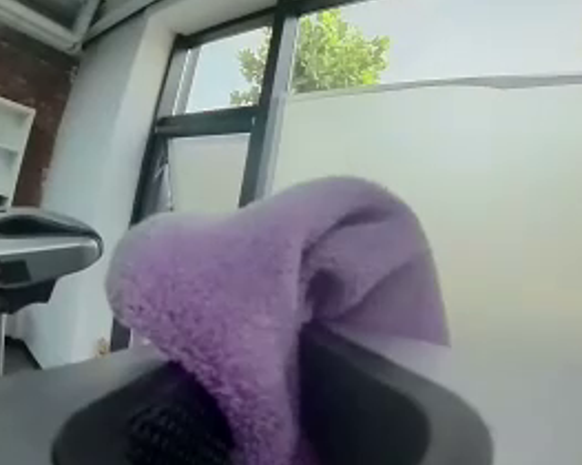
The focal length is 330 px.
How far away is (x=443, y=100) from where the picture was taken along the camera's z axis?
1194mm

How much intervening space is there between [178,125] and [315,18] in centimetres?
105.3

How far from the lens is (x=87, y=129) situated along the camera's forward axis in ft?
6.861

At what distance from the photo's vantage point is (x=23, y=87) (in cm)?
210.6

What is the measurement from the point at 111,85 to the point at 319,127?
154.9cm

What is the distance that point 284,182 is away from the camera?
1565 millimetres

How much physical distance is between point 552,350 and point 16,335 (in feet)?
11.358

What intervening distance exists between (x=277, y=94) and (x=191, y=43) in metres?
1.039

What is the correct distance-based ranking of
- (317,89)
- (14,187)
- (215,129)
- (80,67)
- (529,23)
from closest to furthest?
1. (529,23)
2. (317,89)
3. (215,129)
4. (14,187)
5. (80,67)

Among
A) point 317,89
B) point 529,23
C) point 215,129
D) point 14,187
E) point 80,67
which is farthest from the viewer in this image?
point 80,67

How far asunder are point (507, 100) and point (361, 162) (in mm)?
630

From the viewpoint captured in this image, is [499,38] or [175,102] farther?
[175,102]

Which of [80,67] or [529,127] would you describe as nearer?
[529,127]

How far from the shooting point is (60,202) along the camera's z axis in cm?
220.5

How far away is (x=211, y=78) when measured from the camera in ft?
6.474

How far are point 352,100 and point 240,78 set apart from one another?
2.630 ft

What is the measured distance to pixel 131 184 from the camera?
6.633 ft

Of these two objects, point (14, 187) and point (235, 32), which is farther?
point (14, 187)

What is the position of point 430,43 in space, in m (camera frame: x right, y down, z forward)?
(0.624, -0.800, 1.243)

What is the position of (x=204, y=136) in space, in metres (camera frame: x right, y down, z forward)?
(-0.530, -0.578, 1.931)

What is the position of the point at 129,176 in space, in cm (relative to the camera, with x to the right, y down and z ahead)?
(-104.3, -33.6, 199.5)

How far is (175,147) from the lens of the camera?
6.926ft

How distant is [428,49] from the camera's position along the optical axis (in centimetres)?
125.0
